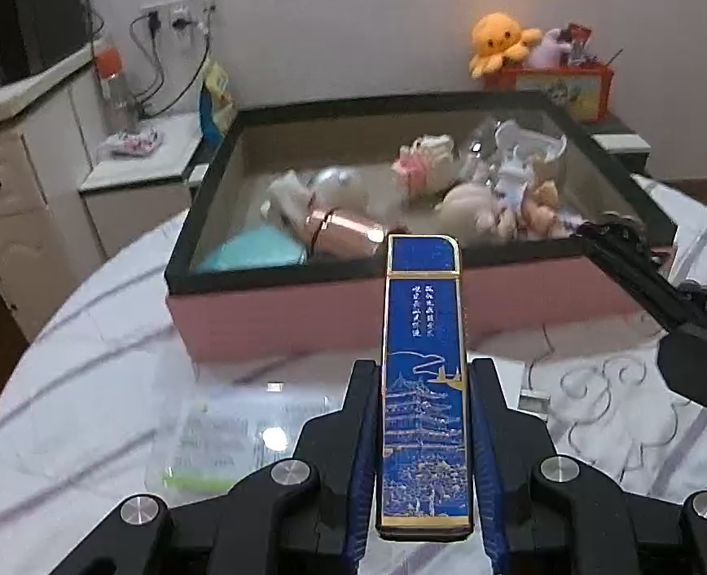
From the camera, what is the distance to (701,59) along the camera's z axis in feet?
4.088

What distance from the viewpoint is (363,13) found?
1197mm

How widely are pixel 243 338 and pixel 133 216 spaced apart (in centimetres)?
101.9

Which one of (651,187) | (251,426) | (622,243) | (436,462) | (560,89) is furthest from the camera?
(560,89)

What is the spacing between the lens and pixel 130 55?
121.8 centimetres

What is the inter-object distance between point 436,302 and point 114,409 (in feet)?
0.656

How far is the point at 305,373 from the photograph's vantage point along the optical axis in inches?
10.08

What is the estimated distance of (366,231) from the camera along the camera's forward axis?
268 mm

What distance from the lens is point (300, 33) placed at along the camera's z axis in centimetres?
122.5

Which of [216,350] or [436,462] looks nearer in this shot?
[436,462]

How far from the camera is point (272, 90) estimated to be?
1.329 m

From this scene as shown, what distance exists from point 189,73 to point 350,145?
1.072 meters

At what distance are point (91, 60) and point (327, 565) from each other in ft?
4.650

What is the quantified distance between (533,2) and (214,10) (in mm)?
885

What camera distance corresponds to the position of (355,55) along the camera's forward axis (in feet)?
4.171

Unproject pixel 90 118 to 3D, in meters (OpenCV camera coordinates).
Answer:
(-0.700, -0.416, 1.127)

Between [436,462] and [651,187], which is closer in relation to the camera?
[436,462]

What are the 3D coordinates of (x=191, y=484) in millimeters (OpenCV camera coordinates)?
(-64, 76, 177)

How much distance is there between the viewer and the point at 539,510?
7.0cm

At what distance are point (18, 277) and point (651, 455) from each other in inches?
51.45

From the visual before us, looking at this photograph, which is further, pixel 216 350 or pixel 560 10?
pixel 560 10

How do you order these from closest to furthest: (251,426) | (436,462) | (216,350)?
(436,462), (251,426), (216,350)

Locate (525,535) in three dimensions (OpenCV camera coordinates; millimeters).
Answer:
(25, 38, 66)
